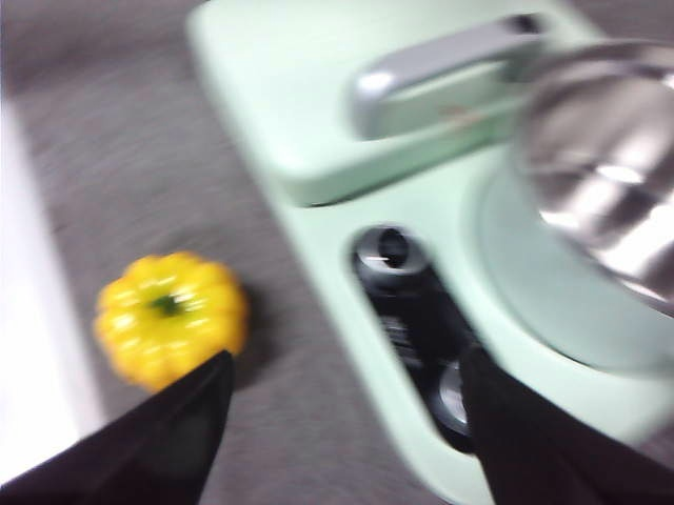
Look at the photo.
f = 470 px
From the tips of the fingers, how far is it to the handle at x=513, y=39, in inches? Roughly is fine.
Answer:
9 inches
